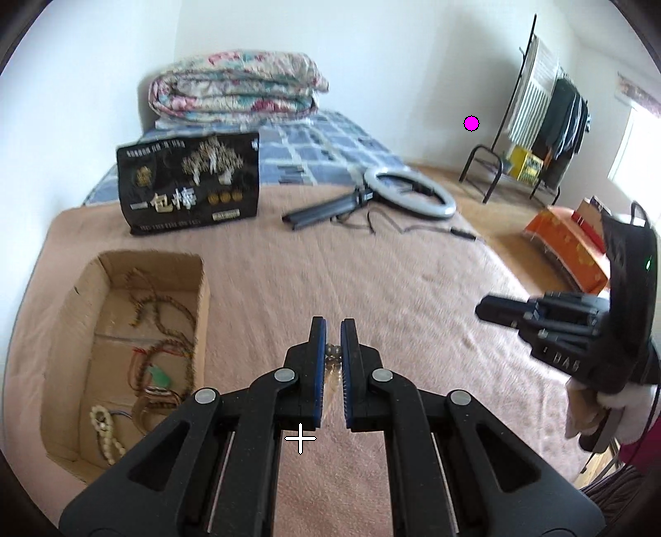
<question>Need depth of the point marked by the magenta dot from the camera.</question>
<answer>1.67 m.</answer>
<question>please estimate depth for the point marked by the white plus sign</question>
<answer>0.20 m.</answer>
